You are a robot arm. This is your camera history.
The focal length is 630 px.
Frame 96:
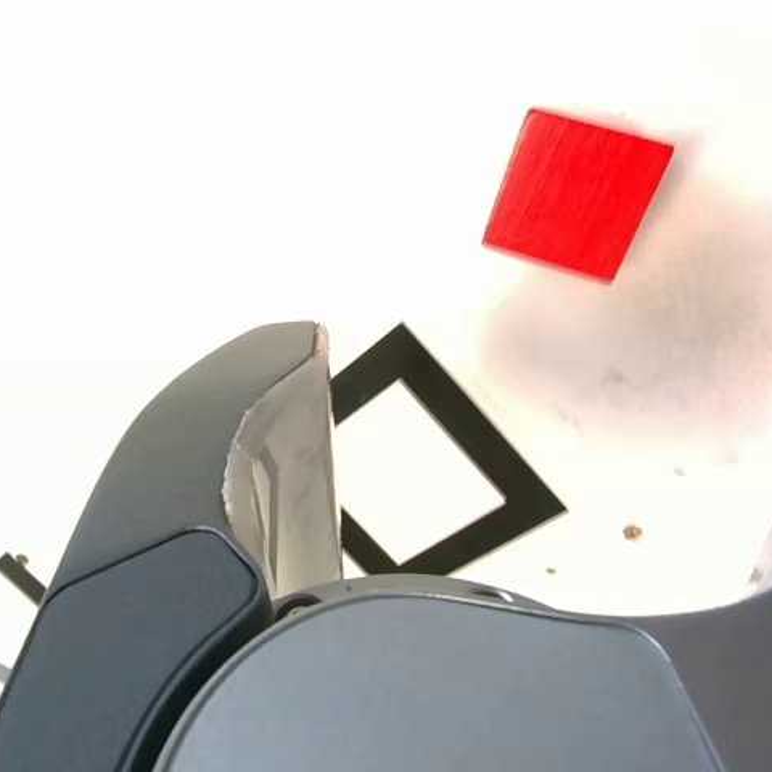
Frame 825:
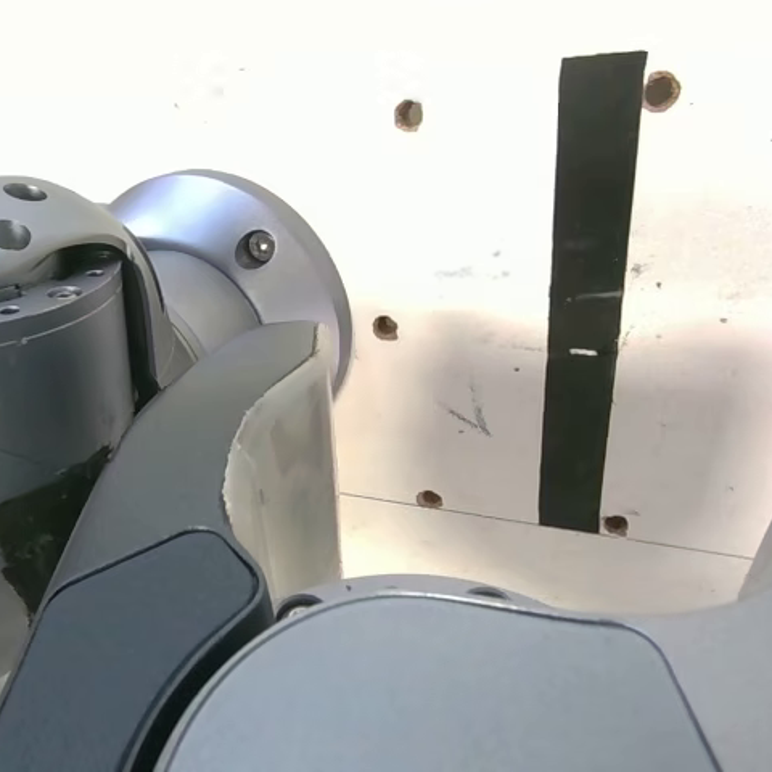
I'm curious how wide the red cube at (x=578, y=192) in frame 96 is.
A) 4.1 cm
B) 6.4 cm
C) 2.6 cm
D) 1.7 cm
A
